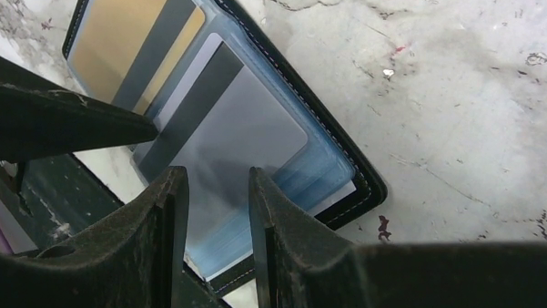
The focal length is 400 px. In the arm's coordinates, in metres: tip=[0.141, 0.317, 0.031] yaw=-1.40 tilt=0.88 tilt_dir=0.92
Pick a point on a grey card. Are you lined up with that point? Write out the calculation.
Grey card: pixel (245, 128)
Going straight down, the gripper lands at: (239, 165)
Gap right in the picture ≈ 0.003 m
Gap up in the picture ≈ 0.017 m
Picture right, in the arm's axes = (cos(yaw), sin(yaw)) = (cos(-1.40), sin(-1.40)) = (0.170, -0.985)
Picture up, in the arm's axes = (-sin(yaw), cos(yaw)) = (0.985, 0.170)
Move = gap right · picture right + gap up · picture up = 0.003 · (0.170, -0.985) + 0.017 · (0.985, 0.170) = (0.017, 0.000) m
New position = tip + move = (0.141, 0.317) + (0.017, 0.000) = (0.158, 0.317) m
Distance to move = √(0.017² + 0.000²) = 0.017 m
Lined up (within 0.02 m)? 0.017 < 0.02, so yes
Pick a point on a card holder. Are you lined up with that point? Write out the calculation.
Card holder: pixel (336, 151)
Going straight down, the gripper lands at: (239, 165)
Gap right in the picture ≈ 0.040 m
Gap up in the picture ≈ 0.014 m
Picture right, in the arm's axes = (cos(yaw), sin(yaw)) = (cos(-1.40), sin(-1.40)) = (0.170, -0.985)
Picture up, in the arm's axes = (-sin(yaw), cos(yaw)) = (0.985, 0.170)
Move = gap right · picture right + gap up · picture up = 0.040 · (0.170, -0.985) + 0.014 · (0.985, 0.170) = (0.021, -0.037) m
New position = tip + move = (0.141, 0.317) + (0.021, -0.037) = (0.162, 0.280) m
Distance to move = √(0.021² + (-0.037)²) = 0.043 m
Lined up (within 0.02 m)? 0.043 ≥ 0.02, so no
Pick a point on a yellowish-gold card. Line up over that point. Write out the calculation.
Yellowish-gold card: pixel (117, 14)
Going straight down, the gripper lands at: (239, 165)
Gap right in the picture ≈ -0.069 m
Gap up in the picture ≈ 0.060 m
Picture right, in the arm's axes = (cos(yaw), sin(yaw)) = (cos(-1.40), sin(-1.40)) = (0.170, -0.985)
Picture up, in the arm's axes = (-sin(yaw), cos(yaw)) = (0.985, 0.170)
Move = gap right · picture right + gap up · picture up = -0.069 · (0.170, -0.985) + 0.060 · (0.985, 0.170) = (0.047, 0.078) m
New position = tip + move = (0.141, 0.317) + (0.047, 0.078) = (0.188, 0.395) m
Distance to move = √(0.047² + 0.078²) = 0.091 m
Lined up to begin with (within 0.02 m)? 0.091 ≥ 0.02, so no
